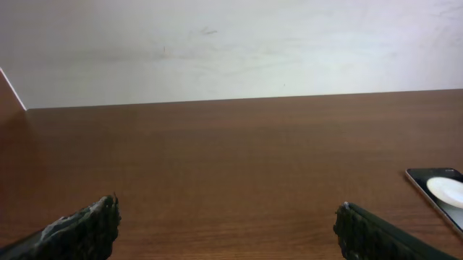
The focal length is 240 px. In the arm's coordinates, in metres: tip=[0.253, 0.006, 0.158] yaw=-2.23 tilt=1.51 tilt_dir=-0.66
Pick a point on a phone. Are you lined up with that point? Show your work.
Phone: pixel (447, 206)
Going straight down, the gripper lands: below the picture
Gap right in the picture ≈ 0.260 m
Gap up in the picture ≈ 0.140 m
Picture right, in the arm's axes = (cos(yaw), sin(yaw)) = (cos(-2.23), sin(-2.23)) = (-0.612, -0.790)
Picture up, in the arm's axes = (-sin(yaw), cos(yaw)) = (0.790, -0.612)
Move = gap right × picture right + gap up × picture up = 0.260 × (-0.612, -0.790) + 0.140 × (0.790, -0.612) = (-0.049, -0.291) m
New position = tip + move = (0.253, 0.006) + (-0.049, -0.291) = (0.204, -0.285) m
Distance to move = √((-0.049)² + (-0.291)²) = 0.295 m
Lined up (within 0.02 m)? 0.295 ≥ 0.02, so no
